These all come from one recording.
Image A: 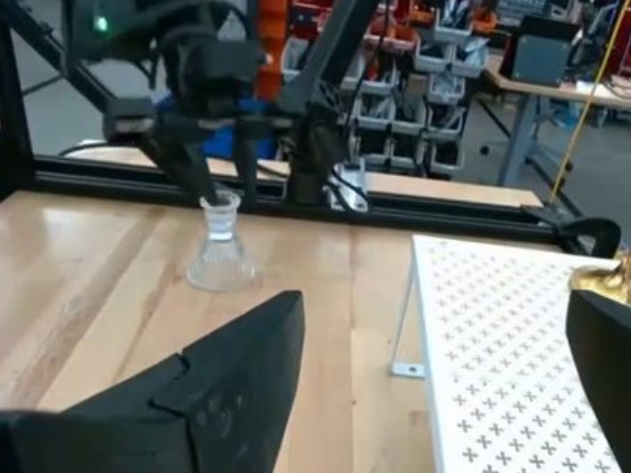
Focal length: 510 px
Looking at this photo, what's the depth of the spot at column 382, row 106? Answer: About 7.3 ft.
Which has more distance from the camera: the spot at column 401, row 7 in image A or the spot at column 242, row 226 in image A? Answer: The spot at column 401, row 7 in image A.
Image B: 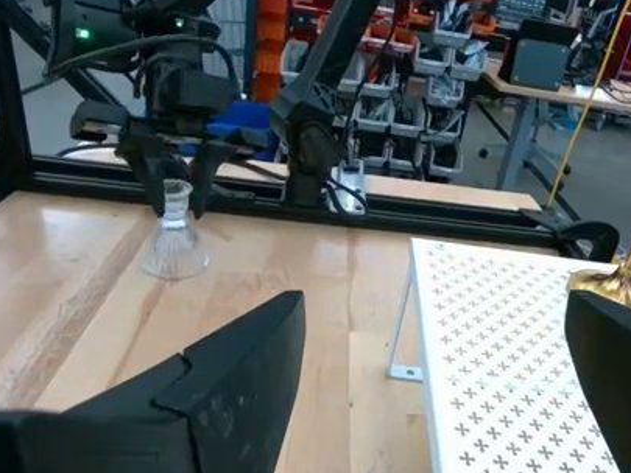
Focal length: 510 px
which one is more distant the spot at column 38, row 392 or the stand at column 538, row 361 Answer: The spot at column 38, row 392.
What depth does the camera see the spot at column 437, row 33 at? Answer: About 6.7 ft.
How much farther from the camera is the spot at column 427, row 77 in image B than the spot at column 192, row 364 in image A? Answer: 6.8 ft.
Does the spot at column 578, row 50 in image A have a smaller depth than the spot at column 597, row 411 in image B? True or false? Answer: False.
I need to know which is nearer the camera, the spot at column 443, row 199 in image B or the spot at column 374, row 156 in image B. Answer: The spot at column 443, row 199 in image B.
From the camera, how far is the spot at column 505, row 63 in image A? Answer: About 6.8 ft.
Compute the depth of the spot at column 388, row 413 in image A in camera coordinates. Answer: About 1.4 ft.
